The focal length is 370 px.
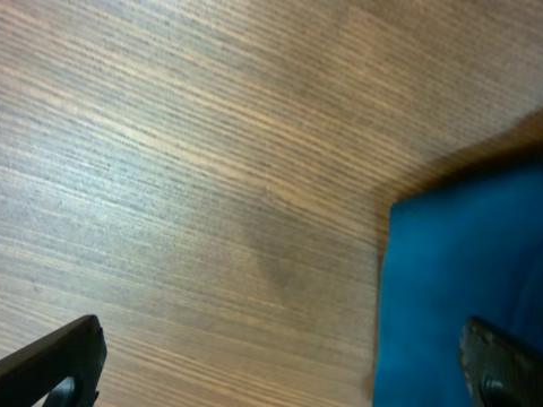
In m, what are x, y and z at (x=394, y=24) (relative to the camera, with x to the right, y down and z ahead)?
(0.043, -0.062, 0.125)

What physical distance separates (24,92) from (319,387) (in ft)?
0.722

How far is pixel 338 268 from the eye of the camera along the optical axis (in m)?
0.180

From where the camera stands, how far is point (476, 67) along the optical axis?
12.9cm

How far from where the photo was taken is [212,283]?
0.632 feet

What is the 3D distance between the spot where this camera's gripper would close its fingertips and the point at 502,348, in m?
0.051

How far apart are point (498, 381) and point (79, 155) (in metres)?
0.169

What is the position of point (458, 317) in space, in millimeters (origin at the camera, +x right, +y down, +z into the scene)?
(96, 58, 184)

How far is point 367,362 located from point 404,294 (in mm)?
58

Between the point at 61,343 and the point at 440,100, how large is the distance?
0.141 m

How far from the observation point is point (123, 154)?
0.527 feet

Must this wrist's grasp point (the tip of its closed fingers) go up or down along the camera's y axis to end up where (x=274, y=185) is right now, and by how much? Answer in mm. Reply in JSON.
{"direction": "up", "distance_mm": 42}

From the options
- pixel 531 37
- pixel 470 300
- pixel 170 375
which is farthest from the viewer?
pixel 170 375

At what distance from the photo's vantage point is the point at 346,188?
15.8 cm

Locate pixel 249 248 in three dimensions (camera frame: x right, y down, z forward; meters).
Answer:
(-0.011, 0.022, 0.179)

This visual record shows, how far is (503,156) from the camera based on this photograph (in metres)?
0.144

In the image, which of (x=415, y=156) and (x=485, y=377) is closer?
(x=485, y=377)

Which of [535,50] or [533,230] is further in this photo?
[533,230]

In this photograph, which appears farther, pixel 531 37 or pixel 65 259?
pixel 65 259

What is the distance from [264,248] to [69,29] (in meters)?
0.119

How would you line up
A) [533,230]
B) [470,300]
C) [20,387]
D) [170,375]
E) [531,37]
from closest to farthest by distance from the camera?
[20,387]
[531,37]
[533,230]
[470,300]
[170,375]

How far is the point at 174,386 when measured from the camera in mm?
240

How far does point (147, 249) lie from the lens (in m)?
0.185

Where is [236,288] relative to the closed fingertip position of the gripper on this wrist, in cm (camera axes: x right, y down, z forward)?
(-2.0, 1.1, 9.8)

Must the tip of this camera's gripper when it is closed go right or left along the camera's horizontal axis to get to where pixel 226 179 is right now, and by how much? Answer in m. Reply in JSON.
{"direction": "left", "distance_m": 0.022}

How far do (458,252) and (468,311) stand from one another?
1.57 inches

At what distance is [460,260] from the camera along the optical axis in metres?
0.166
